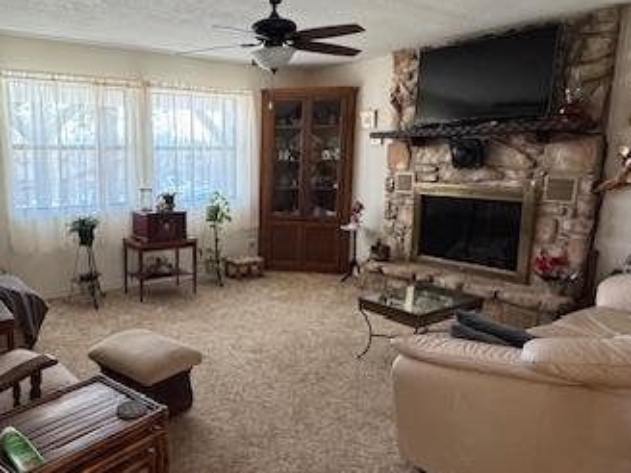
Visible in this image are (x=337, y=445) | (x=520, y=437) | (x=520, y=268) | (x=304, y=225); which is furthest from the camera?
(x=304, y=225)

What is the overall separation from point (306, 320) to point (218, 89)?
9.19 ft

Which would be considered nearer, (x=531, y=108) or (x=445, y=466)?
(x=445, y=466)

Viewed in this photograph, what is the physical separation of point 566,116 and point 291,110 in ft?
8.84

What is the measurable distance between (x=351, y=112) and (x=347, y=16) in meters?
1.91

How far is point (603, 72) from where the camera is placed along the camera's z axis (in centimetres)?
434

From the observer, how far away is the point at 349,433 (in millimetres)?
2655

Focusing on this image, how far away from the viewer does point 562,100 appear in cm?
451

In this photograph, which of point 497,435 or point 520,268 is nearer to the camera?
point 497,435

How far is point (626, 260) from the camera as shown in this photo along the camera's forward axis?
4.36 m

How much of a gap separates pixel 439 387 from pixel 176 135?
157 inches

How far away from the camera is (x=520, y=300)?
4.41 metres

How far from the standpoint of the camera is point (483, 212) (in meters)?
4.99

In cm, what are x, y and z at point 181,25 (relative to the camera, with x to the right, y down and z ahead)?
(-109, -169, 390)

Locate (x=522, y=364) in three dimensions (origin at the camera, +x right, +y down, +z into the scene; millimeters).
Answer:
(674, 443, 1956)

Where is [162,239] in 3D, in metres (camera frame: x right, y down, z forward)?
(-1.53, 0.03, 4.74)

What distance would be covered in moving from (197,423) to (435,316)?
163 cm

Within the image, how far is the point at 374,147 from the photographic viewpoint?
591cm

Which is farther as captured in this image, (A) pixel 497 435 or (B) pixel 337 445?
(B) pixel 337 445

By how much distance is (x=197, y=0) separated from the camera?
130 inches

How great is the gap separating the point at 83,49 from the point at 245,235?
2.76m

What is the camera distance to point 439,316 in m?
3.40

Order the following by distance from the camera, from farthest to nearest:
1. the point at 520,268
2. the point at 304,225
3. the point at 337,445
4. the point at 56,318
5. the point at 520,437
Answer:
the point at 304,225 → the point at 520,268 → the point at 56,318 → the point at 337,445 → the point at 520,437
